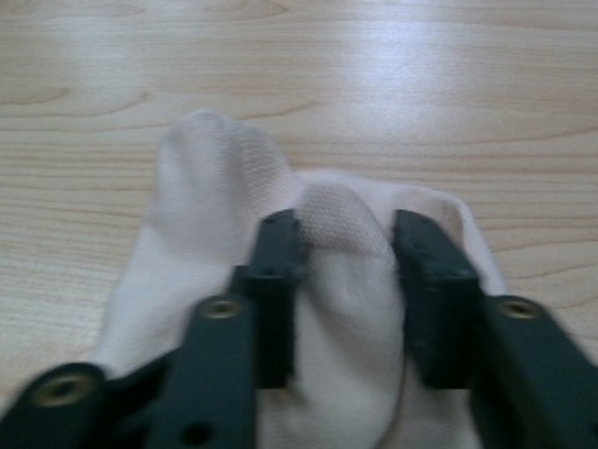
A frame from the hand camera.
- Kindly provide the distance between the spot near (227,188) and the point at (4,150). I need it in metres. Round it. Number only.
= 0.10
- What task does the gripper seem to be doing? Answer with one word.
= Grasping
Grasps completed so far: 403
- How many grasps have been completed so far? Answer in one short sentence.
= So far, 403 grasps have been completed.
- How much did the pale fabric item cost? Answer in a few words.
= Can't tell from the photo.
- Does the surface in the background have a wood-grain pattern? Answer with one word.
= Yes
